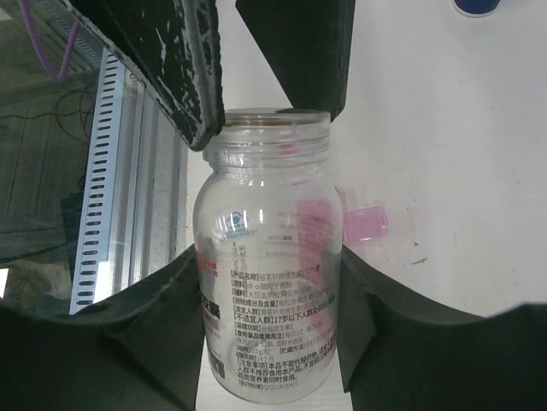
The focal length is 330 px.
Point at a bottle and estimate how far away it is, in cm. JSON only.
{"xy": [268, 211], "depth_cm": 9.4}
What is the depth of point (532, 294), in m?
0.290
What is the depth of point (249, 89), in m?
0.390
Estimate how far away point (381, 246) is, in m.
0.321
